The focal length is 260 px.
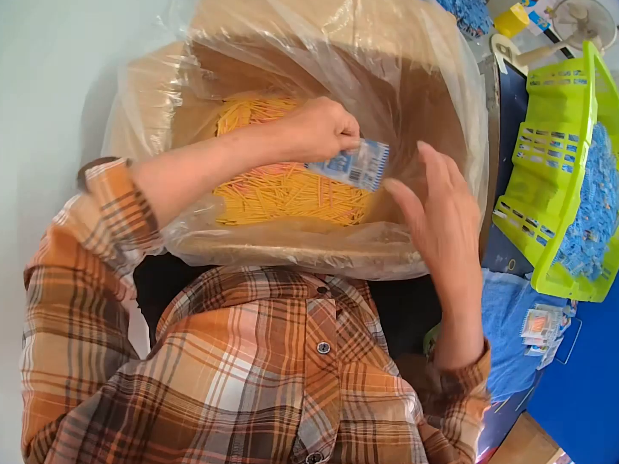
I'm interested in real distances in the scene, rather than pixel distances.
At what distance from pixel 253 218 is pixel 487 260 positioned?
431 millimetres

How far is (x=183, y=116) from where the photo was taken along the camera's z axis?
0.264m

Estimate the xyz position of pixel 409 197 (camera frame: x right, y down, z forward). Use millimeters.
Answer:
(100, -34, 246)

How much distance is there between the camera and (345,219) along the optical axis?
523 millimetres

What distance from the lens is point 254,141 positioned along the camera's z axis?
0.229 meters

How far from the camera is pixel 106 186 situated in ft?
0.513

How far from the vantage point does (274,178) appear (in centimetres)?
49.3

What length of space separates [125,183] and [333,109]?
0.689 feet

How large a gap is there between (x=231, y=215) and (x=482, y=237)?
0.440m

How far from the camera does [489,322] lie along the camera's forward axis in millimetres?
392

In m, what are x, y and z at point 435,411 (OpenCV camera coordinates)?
(0.170, 0.235, 0.256)

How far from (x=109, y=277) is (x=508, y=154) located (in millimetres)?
560

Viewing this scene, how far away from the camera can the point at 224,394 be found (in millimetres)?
158

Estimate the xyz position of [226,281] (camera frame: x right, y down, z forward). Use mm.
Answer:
(-103, 62, 311)

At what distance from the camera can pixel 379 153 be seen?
306 mm

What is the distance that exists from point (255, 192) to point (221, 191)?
7.0 cm

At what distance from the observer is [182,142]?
28.6 cm

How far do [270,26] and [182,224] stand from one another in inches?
10.14
